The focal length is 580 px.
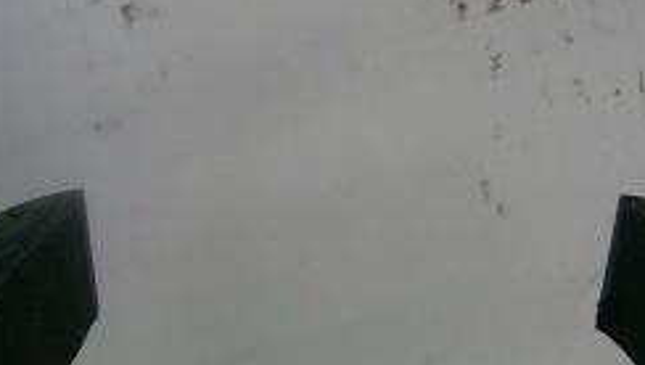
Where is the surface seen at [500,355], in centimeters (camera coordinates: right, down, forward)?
(6.9, 6.7, 22.8)

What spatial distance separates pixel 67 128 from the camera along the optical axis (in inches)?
8.18

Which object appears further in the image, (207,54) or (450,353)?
(450,353)

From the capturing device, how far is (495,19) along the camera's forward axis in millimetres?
209

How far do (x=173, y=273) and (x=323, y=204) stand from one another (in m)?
0.064

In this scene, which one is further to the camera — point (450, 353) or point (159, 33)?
point (450, 353)

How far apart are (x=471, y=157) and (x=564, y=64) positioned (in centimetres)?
4.7

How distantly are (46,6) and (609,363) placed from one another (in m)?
0.252

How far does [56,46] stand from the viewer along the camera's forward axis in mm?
203

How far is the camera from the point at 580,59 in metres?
0.212

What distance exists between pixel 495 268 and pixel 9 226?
0.595 feet

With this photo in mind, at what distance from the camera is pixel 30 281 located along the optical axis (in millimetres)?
74

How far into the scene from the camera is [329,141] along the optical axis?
0.212m

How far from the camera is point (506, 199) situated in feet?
0.717

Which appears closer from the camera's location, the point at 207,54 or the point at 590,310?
the point at 207,54

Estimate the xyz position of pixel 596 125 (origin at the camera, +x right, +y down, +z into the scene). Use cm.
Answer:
(10.0, -2.1, 21.6)

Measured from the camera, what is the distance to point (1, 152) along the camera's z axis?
0.682 feet

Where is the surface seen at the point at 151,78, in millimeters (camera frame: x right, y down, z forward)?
(-63, -38, 206)

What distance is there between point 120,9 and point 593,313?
0.211 meters

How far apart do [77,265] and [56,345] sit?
1.3cm

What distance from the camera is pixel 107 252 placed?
215 millimetres
